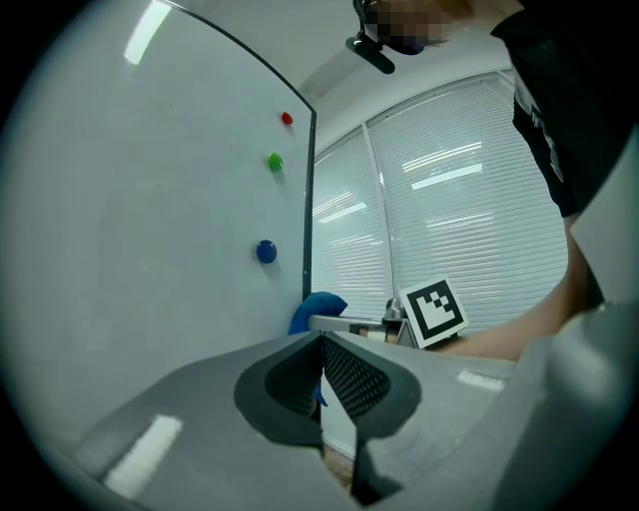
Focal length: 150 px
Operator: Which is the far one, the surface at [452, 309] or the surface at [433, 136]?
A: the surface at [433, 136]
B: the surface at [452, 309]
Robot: A
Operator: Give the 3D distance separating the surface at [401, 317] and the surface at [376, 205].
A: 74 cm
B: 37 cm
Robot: A
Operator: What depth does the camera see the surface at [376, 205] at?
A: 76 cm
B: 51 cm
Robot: A
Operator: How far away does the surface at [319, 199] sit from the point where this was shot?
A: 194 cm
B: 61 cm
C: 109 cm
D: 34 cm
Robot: C
